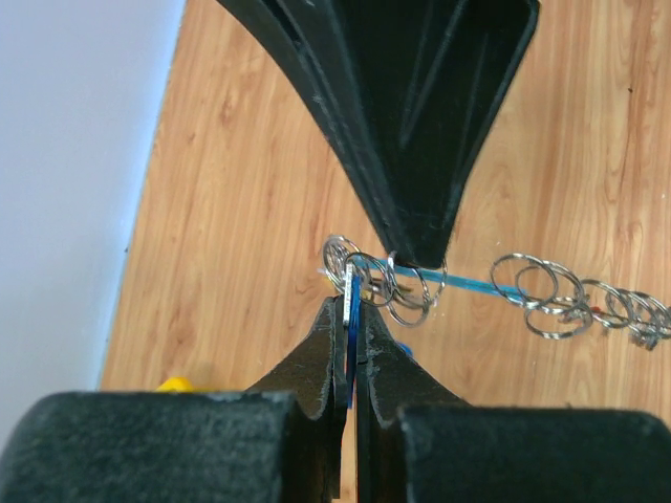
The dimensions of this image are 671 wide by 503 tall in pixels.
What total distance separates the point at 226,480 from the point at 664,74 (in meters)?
0.451

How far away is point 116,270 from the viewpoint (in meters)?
0.715

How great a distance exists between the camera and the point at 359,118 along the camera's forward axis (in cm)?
11.8

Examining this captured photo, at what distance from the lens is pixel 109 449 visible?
0.106 ft

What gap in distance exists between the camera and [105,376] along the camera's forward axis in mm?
671

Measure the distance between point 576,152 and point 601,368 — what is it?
0.180m

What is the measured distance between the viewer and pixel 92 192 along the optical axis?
678 millimetres

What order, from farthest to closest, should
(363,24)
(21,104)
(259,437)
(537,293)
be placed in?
(21,104) > (537,293) > (363,24) > (259,437)

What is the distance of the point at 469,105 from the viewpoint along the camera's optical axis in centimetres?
12.7

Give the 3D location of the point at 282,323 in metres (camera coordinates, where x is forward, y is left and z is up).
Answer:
(0.513, 0.059, -0.081)

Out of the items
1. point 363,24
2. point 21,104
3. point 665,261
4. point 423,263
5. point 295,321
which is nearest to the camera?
point 363,24

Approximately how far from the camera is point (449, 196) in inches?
5.14

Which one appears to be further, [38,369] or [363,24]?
[38,369]

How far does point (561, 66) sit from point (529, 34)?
1.084ft

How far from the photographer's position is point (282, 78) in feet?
1.930

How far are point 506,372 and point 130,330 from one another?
52.3 cm

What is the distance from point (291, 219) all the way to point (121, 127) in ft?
1.172

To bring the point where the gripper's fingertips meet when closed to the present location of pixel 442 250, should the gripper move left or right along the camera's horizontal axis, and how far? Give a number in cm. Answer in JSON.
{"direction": "right", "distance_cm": 2.7}

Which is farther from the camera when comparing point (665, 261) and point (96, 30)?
point (96, 30)

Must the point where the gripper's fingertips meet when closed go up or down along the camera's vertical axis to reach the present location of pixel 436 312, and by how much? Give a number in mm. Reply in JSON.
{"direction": "down", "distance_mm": 38}

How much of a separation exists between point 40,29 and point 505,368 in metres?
0.697

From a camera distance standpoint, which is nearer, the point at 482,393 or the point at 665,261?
the point at 665,261

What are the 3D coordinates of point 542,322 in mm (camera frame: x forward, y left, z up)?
(367, -172, -59)

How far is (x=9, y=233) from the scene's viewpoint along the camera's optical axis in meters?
0.597

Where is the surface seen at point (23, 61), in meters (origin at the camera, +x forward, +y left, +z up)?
(0.595, 0.399, 0.244)

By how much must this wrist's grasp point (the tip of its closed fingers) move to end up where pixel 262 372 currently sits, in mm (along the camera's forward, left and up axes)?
(366, 87, -118)

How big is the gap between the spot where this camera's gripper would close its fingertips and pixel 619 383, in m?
0.288
